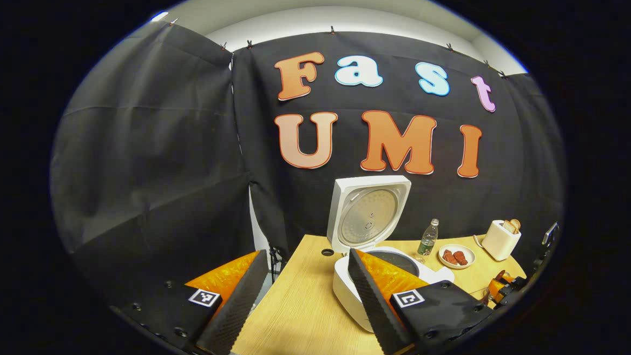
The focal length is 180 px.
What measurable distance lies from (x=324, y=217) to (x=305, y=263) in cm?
33.4

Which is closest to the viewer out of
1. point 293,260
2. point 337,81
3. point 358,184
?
point 358,184

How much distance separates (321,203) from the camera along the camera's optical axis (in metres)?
0.885

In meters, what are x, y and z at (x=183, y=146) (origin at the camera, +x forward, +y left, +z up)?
(0.527, 0.519, 0.143)

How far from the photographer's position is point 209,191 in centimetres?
65.6

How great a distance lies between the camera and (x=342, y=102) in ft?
2.390

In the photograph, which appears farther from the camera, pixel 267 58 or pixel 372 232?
pixel 267 58

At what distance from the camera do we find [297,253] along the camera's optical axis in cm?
69.3

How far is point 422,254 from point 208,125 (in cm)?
113.0

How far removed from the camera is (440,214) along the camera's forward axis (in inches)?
27.88

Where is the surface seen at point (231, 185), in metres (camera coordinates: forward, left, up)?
(0.818, 0.434, -0.044)

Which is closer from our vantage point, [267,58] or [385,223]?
[385,223]

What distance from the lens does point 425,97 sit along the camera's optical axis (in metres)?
0.616

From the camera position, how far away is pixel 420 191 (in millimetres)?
721

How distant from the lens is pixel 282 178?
0.952 m

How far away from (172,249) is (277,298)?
0.428 meters

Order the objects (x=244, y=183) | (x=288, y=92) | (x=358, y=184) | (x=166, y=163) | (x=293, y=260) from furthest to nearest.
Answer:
(x=244, y=183) > (x=288, y=92) > (x=293, y=260) > (x=166, y=163) > (x=358, y=184)

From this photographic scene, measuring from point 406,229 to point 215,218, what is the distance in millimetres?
943

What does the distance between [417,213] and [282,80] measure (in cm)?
104.2

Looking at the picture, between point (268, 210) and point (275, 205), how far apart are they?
5.8 cm

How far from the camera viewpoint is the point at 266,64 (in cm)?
77.2

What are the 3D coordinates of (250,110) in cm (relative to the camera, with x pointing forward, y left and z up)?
(86.7, 36.2, 43.9)

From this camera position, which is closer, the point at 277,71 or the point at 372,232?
the point at 372,232
